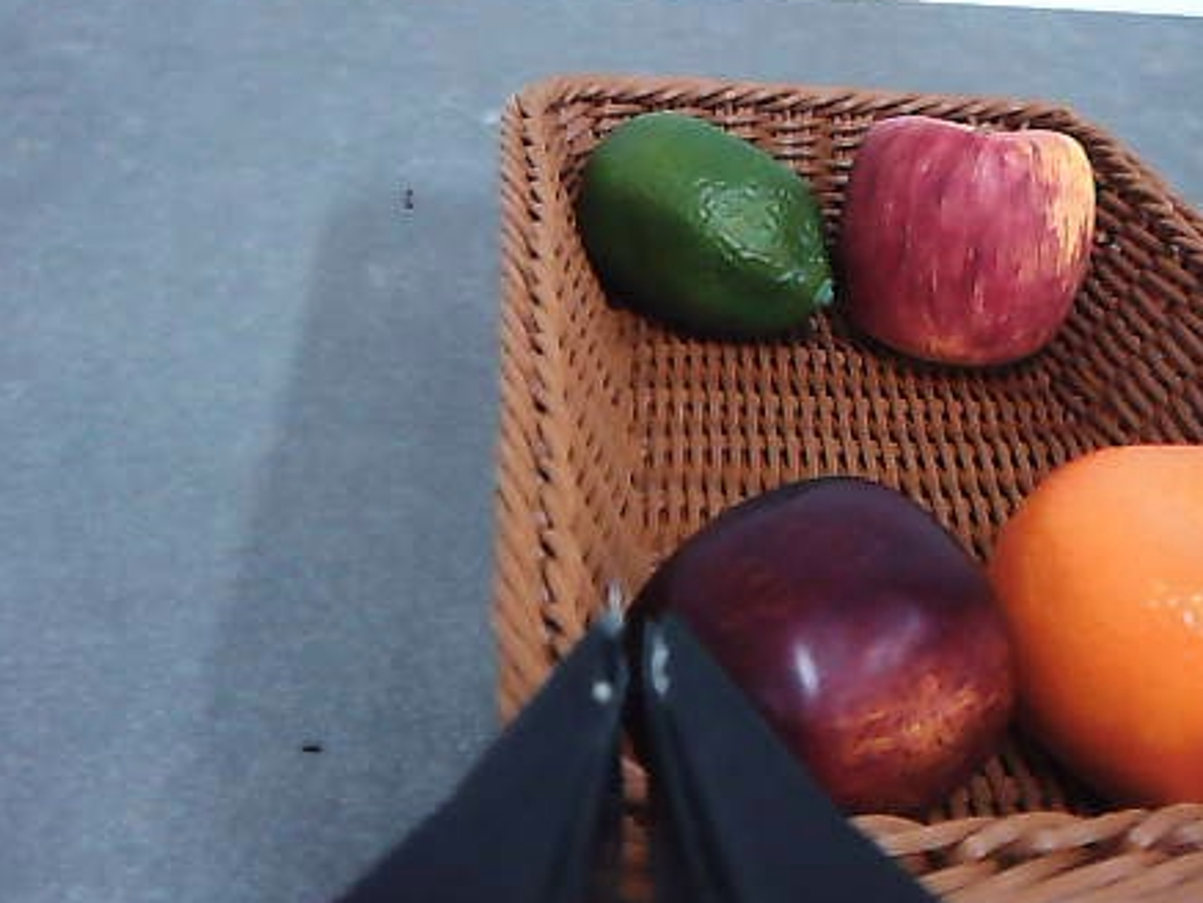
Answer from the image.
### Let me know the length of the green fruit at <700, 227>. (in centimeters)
Probably 8.2 centimeters.

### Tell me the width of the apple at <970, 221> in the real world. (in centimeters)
Close to 6.7 centimeters.

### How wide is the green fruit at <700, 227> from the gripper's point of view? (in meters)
I'd estimate 0.056 meters.

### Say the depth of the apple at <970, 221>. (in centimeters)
Maybe 33.5 centimeters.

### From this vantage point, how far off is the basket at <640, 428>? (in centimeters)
The camera is 33.7 centimeters from the basket at <640, 428>.

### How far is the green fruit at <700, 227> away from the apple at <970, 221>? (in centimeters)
Just about 7.3 centimeters.

